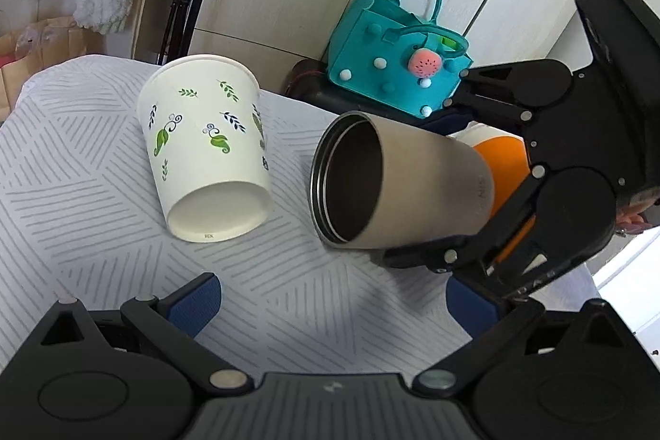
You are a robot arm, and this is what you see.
> I'm about to grab the beige tumbler near (388, 184). How wide is it?
6.5 cm
> What's the biggest dimension of the beige tumbler near (388, 184)?
11.4 cm
> The teal bag near (404, 61) or the beige tumbler near (388, 184), farther from camera?
the teal bag
